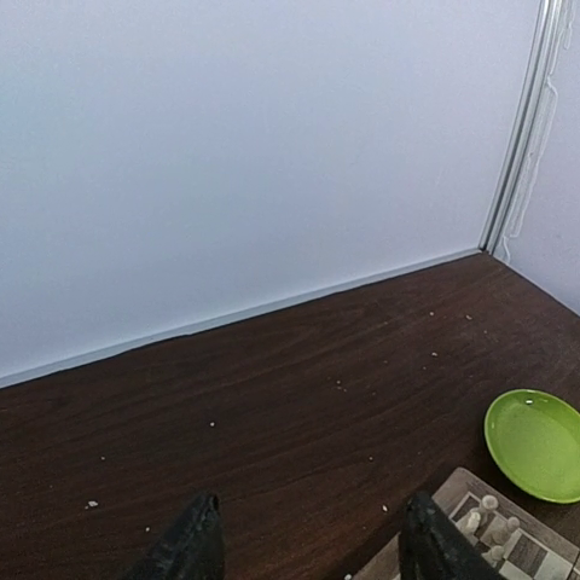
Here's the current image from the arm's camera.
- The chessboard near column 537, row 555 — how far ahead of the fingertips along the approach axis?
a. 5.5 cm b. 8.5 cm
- b.
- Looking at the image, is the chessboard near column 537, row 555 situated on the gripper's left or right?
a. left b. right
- b.
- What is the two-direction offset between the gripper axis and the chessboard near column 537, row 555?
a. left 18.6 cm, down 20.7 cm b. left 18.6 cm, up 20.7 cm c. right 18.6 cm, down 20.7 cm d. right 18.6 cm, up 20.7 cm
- c.
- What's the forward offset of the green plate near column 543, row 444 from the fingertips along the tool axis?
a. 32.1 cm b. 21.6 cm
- b.
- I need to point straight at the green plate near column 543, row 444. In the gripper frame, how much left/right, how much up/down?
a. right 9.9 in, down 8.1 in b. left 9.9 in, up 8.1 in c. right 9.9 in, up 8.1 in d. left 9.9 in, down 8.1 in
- a.
